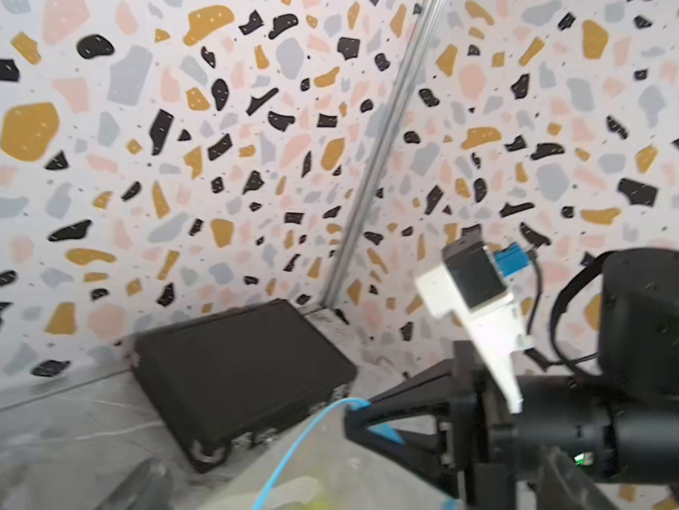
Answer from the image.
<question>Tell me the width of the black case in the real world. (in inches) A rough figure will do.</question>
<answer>11 inches</answer>
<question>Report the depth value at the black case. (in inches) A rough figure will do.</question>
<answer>26 inches</answer>
